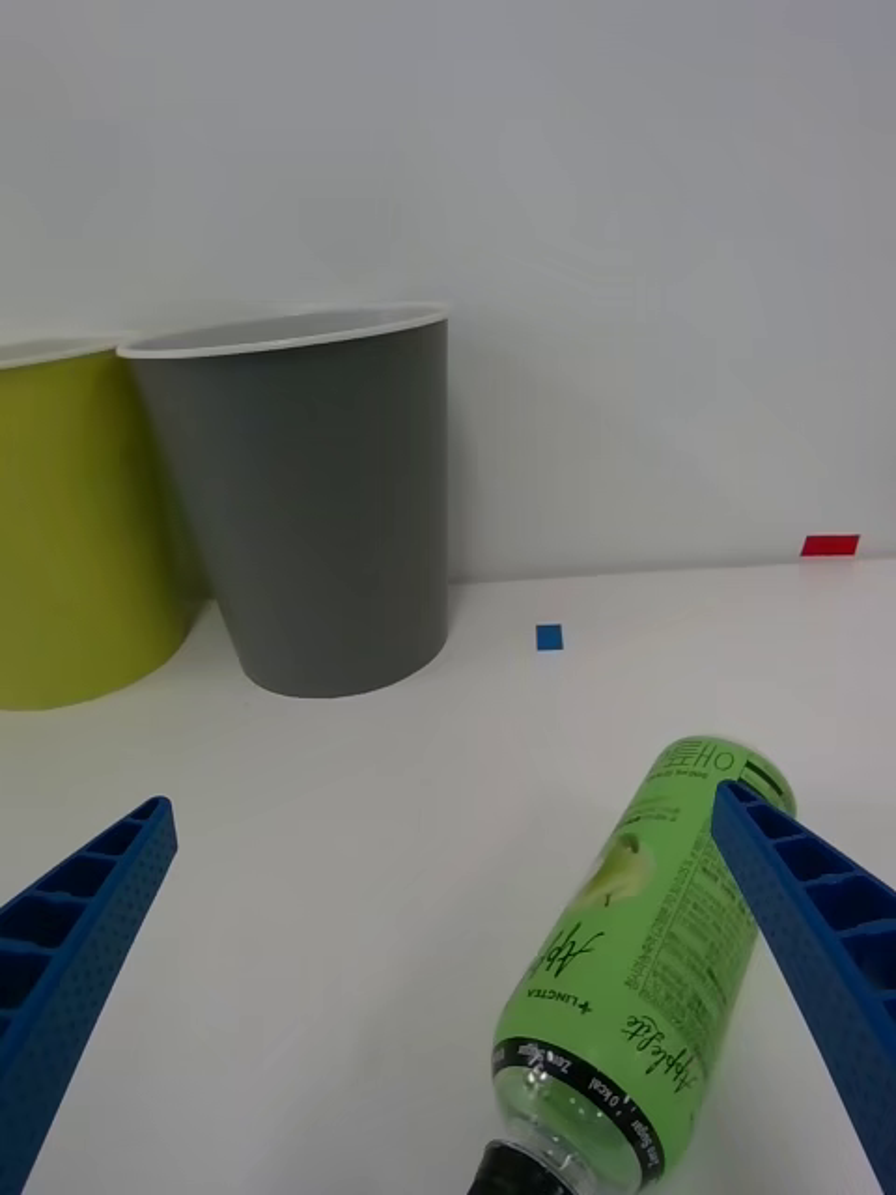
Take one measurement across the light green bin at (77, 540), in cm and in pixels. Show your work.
True span ≈ 24.0 cm
Edge pixels: (103, 342), (103, 693)
Span in pixels = 693 - 342 = 351 px
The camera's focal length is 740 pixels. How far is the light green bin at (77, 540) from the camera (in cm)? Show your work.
Distance from the camera = focal length × true span / span in pixels = 740 × 24.0 / 351 = 50.6 cm
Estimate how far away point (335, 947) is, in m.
0.316
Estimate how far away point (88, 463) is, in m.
0.462
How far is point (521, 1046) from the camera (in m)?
0.216
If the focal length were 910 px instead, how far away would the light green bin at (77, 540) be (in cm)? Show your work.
Distance from the camera = focal length × true span / span in pixels = 910 × 24.0 / 351 = 62.2 cm
